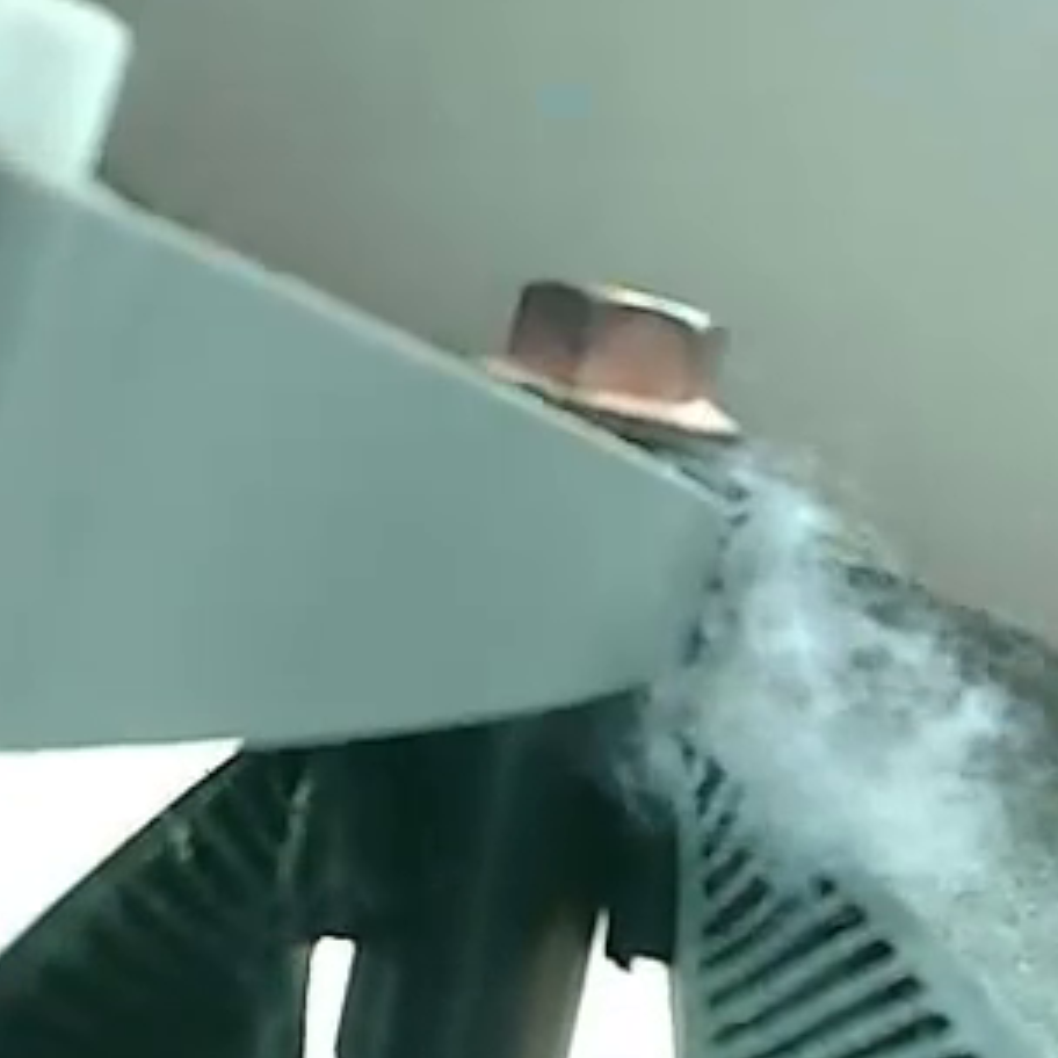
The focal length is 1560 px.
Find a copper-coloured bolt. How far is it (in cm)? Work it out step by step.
Position in the image: (617, 353)
Endpoints: (512, 321), (714, 388)
Size in the image = √((714 − 512)² + (388 − 321)²) = 213 px
Actual size ≈ 1.6 cm
Distance = focal length × actual size / size in the image = 1560 × 1.6 / 213 = 11.7 cm
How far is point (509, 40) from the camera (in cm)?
57.5
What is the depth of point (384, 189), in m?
0.627
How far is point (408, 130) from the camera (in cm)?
61.3
